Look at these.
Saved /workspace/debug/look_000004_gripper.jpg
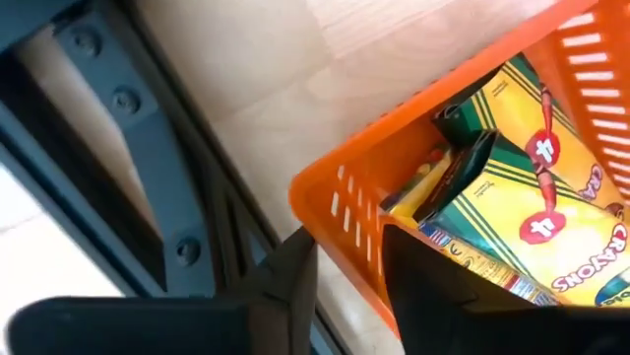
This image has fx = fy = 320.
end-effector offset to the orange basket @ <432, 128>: 0.043 meters to the right, 0.029 meters up and 0.050 meters forward
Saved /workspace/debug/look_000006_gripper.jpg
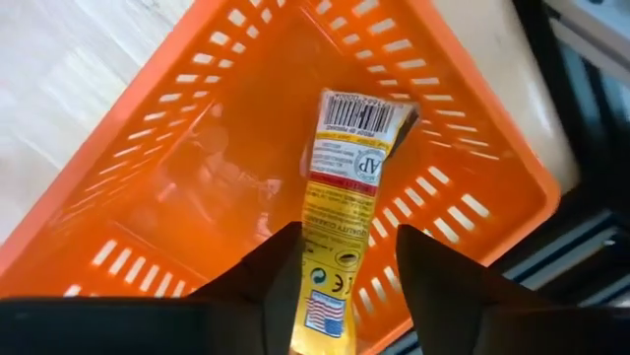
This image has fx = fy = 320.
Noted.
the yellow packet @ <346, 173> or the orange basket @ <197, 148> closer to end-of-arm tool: the yellow packet
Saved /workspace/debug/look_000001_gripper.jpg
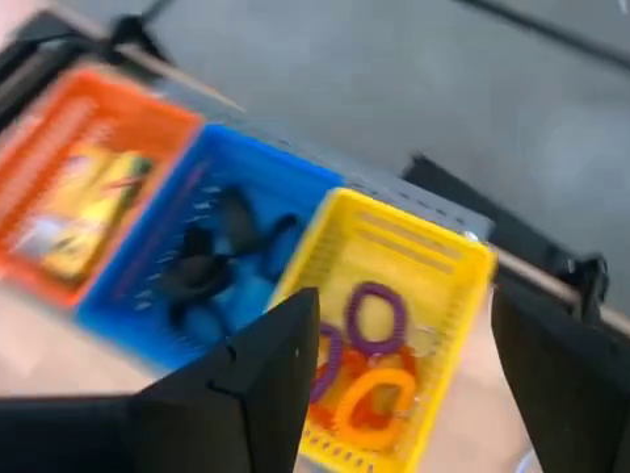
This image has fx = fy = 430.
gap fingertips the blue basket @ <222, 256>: 0.243 meters
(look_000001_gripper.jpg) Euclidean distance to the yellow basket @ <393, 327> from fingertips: 0.202 meters
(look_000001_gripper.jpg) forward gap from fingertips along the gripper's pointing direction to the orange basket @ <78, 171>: 0.224 meters
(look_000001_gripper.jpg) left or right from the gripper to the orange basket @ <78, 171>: left
